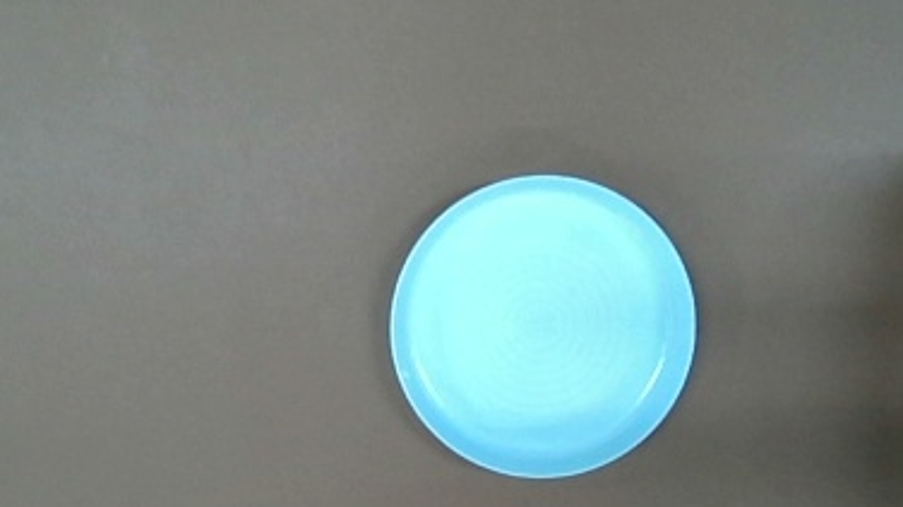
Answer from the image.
1. How far off is the light blue plate from whoever took this picture?
It's 58.1 cm away.
2. Would the light blue plate go between two walls 10 cm apart?
no
